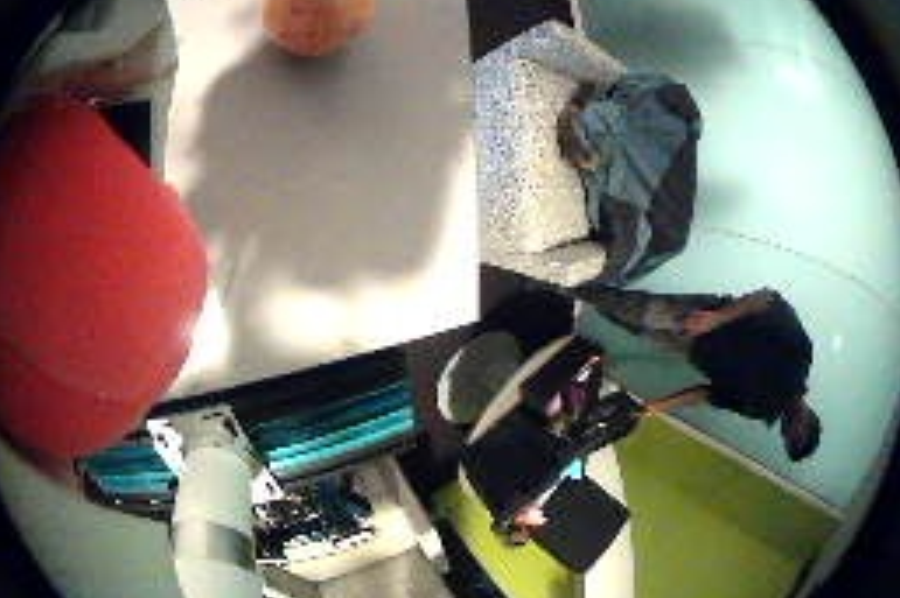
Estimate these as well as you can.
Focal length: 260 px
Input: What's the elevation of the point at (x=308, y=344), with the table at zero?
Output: 0.0 centimetres
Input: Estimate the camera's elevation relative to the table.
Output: 24.5 centimetres
